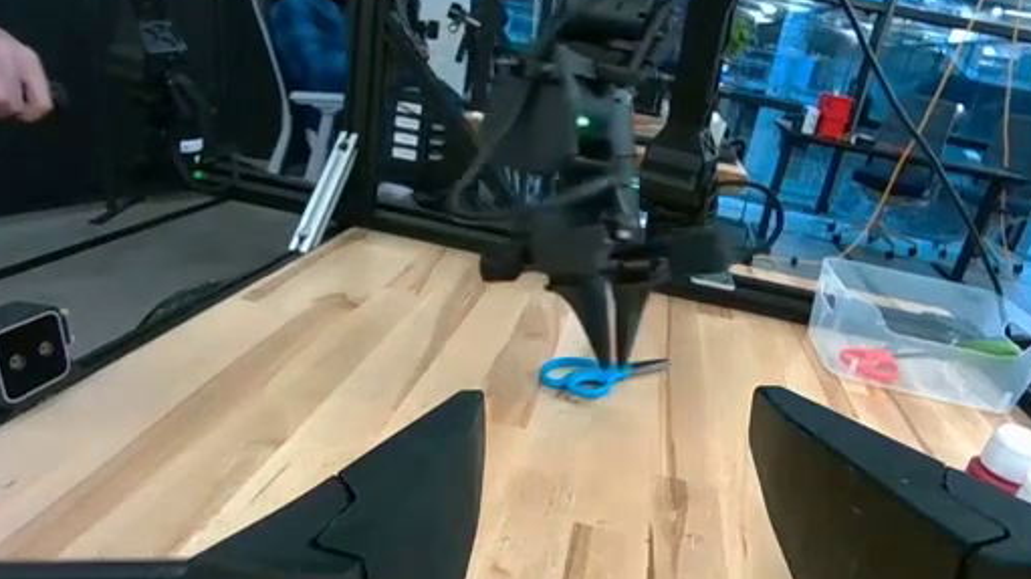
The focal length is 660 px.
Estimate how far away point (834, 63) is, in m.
3.553
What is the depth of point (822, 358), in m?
0.641
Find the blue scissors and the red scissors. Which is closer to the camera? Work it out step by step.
Blue scissors: pixel (571, 376), depth: about 52.0 cm
Red scissors: pixel (868, 360), depth: about 61.4 cm
Comparison: 52.0 < 61.4
Closer: blue scissors
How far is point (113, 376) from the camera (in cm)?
41.8
